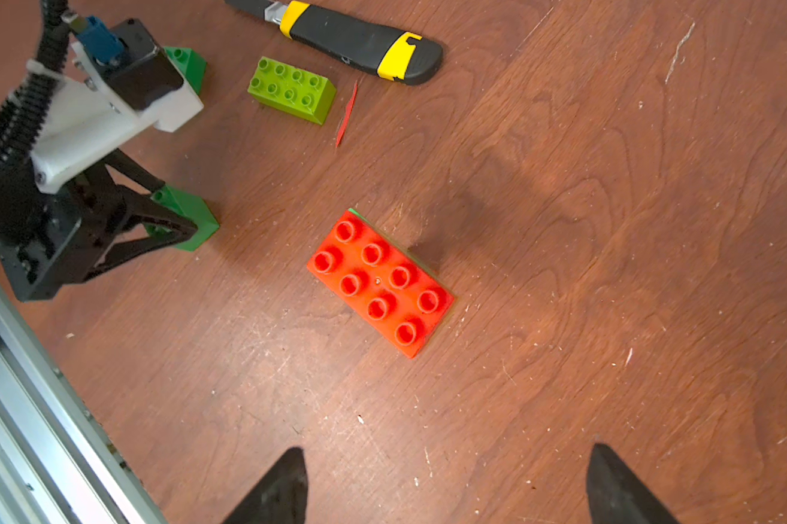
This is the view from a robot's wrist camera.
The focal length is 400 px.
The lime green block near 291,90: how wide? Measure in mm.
approx. 34 mm

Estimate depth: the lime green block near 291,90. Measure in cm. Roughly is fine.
approx. 32 cm

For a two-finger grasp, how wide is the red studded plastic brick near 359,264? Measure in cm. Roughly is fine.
approx. 3 cm

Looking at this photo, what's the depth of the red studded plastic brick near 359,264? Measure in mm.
approx. 180 mm

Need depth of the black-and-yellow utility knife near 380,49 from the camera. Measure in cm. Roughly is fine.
approx. 32 cm

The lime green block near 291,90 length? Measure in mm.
approx. 66 mm

